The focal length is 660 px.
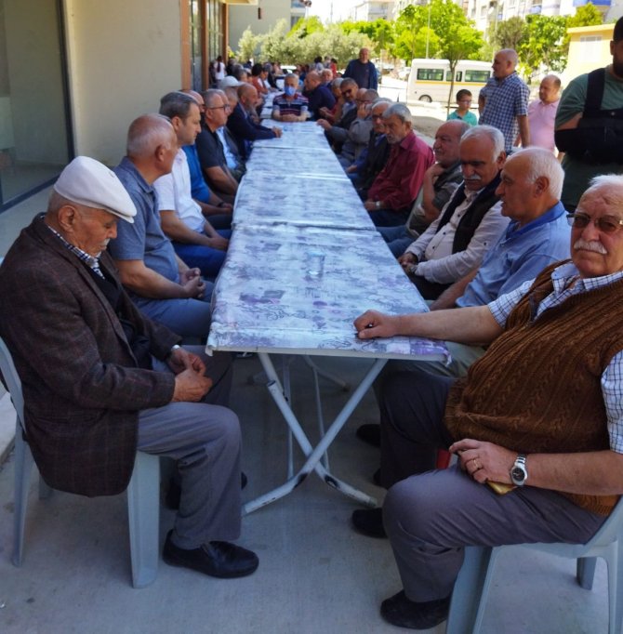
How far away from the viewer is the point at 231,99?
7055 millimetres

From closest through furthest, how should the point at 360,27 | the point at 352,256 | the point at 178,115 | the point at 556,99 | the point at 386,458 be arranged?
the point at 386,458
the point at 352,256
the point at 178,115
the point at 556,99
the point at 360,27

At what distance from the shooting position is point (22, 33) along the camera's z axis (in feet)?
21.6

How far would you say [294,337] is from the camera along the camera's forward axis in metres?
2.08

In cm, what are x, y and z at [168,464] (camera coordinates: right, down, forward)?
(-58, 60, 268)

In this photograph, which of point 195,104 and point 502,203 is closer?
point 502,203

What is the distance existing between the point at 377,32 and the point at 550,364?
184 feet

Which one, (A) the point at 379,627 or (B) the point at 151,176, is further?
(B) the point at 151,176

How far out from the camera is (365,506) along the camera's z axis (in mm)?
2549

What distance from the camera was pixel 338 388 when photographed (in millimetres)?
3523

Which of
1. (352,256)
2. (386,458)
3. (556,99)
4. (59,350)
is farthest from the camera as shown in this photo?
(556,99)

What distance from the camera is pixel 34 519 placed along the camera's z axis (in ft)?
7.82

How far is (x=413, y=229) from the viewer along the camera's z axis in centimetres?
455

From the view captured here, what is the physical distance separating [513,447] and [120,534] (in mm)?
1397

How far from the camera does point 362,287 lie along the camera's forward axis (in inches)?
103

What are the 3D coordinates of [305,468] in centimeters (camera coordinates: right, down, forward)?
(-2, 56, 244)

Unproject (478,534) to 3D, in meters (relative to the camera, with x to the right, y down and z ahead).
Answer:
(0.45, 0.58, 1.77)

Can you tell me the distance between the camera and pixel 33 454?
75.0 inches

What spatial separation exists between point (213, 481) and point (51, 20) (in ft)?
21.9

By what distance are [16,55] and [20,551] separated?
578 cm

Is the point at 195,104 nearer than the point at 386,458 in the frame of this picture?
No

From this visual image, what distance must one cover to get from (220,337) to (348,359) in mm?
1847

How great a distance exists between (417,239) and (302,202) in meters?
0.78
